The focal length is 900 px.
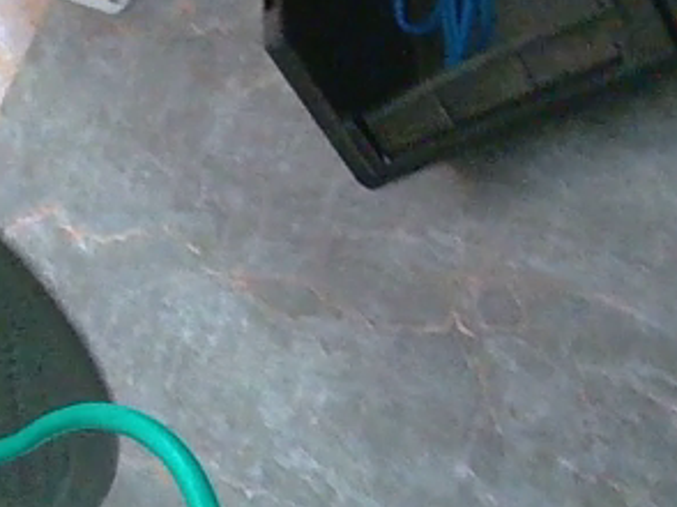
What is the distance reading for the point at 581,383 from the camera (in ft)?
0.967

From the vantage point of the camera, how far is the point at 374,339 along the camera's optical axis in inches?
14.02

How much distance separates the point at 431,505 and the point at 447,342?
0.191 ft

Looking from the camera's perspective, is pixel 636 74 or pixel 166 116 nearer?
pixel 636 74

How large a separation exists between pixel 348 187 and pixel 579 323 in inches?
4.88

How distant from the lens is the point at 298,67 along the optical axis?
31.6 cm

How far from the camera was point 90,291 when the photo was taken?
0.507 meters

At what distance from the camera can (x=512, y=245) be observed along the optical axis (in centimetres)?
32.4

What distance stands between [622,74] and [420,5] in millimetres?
119

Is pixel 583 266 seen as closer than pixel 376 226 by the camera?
Yes

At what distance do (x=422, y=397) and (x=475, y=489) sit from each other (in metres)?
0.040

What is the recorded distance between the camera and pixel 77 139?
1.833 feet

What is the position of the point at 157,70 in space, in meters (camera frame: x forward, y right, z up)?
(0.513, -0.105, 0.106)

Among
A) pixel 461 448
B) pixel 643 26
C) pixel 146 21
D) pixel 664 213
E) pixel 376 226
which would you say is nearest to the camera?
pixel 643 26

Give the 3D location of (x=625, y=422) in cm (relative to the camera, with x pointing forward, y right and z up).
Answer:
(28.2, 8.6, -5.1)

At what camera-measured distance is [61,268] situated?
1.760ft

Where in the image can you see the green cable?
(185, 462)

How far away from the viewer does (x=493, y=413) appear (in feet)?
1.026
